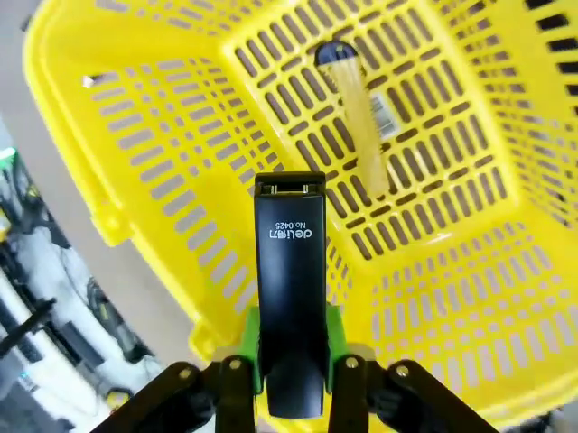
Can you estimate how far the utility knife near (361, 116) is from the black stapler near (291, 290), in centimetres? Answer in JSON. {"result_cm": 19.8}
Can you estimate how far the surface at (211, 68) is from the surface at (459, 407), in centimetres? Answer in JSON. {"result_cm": 28.8}
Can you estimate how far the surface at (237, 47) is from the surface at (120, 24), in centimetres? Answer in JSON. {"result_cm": 13.8}
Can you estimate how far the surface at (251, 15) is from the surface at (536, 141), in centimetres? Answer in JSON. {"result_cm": 26.1}
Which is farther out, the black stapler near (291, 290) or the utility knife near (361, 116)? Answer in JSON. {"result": "utility knife"}
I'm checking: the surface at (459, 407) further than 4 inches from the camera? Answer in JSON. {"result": false}
